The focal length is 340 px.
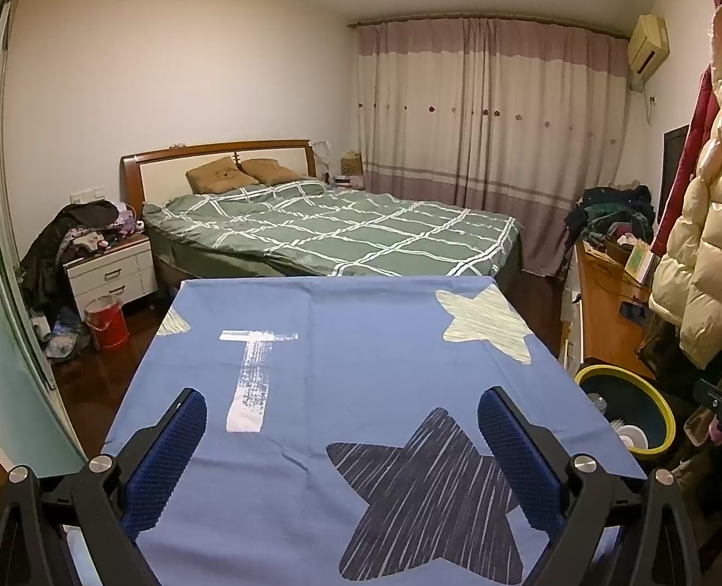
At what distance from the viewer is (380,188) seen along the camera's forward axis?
3.63 meters

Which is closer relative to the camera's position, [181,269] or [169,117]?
[181,269]

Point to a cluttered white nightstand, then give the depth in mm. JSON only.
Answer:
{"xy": [109, 268], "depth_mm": 1595}

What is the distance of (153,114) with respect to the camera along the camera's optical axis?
6.137 ft

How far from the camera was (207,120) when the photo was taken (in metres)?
2.27

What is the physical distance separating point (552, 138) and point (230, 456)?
3340 mm

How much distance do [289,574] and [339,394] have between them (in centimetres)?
22.5

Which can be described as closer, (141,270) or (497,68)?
(141,270)

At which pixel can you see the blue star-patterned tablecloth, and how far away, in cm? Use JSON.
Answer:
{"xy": [341, 378], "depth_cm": 41.7}

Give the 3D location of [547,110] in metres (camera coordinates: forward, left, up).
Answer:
(2.435, -1.757, 1.688)

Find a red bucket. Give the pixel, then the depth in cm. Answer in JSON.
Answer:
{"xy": [106, 323], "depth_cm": 147.5}

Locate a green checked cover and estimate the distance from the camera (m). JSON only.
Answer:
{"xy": [341, 225], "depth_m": 1.811}

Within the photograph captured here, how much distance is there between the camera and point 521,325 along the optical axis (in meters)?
0.56

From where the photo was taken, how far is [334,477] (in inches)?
11.10

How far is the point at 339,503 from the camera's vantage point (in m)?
0.26

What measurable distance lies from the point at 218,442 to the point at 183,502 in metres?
0.08

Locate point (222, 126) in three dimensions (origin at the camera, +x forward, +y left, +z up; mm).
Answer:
(2402, 1134, 1412)

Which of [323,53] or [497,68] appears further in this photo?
[323,53]

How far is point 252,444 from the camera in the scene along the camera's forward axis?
1.010 feet

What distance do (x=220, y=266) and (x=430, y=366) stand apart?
4.204 feet

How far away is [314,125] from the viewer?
3.23 metres
